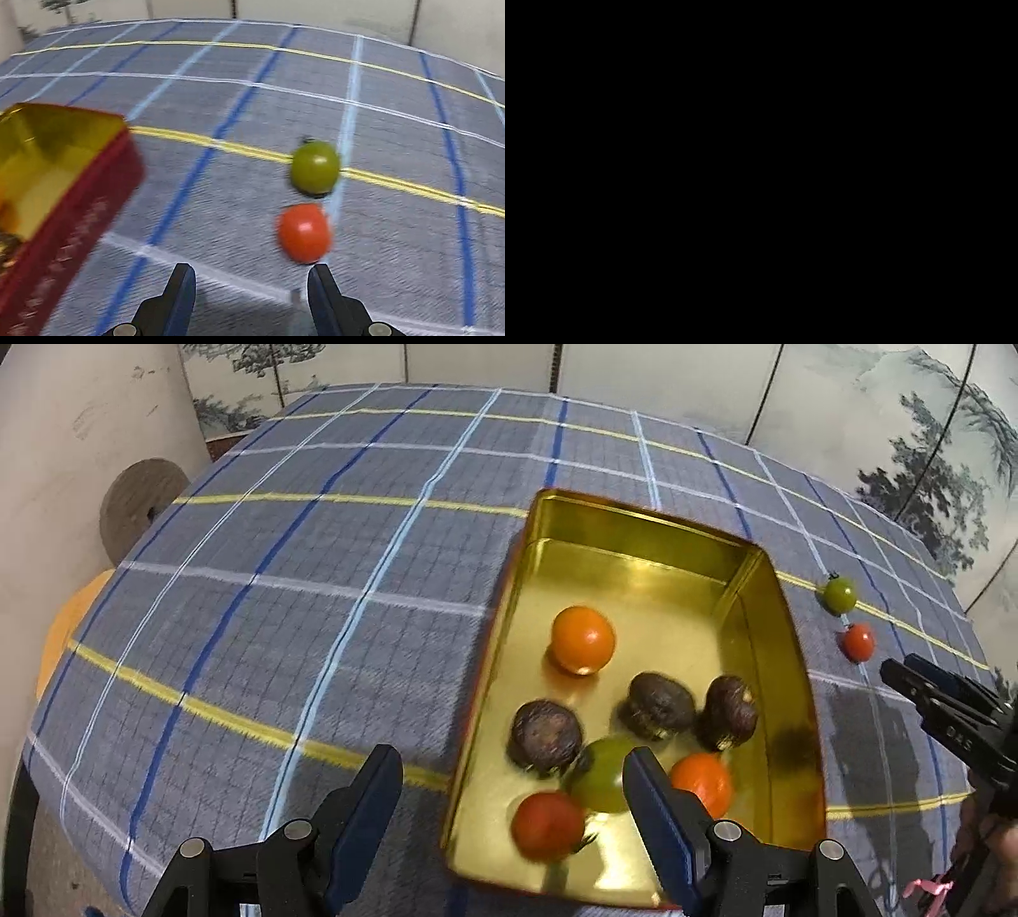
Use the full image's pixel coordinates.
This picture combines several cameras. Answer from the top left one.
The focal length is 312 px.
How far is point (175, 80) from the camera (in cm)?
34.0
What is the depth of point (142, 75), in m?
0.357
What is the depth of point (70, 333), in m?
0.150
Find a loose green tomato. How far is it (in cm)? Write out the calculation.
Pixel: (314, 165)
Opposite edges: (289, 163), (339, 174)
Size in pixels = sqrt((339 - 289)**2 + (174 - 163)**2) = 51 px
Real size ~ 3.5 cm
Distance from the camera = focal length * real size / size in pixels = 312 * 3.5 / 51 = 21.4 cm
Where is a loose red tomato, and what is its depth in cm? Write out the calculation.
Pixel: (303, 232)
Opposite edges: (276, 240), (330, 228)
Size in pixels = sqrt((330 - 276)**2 + (240 - 228)**2) = 55 px
Real size ~ 3.1 cm
Distance from the camera = focal length * real size / size in pixels = 312 * 3.1 / 55 = 17.6 cm
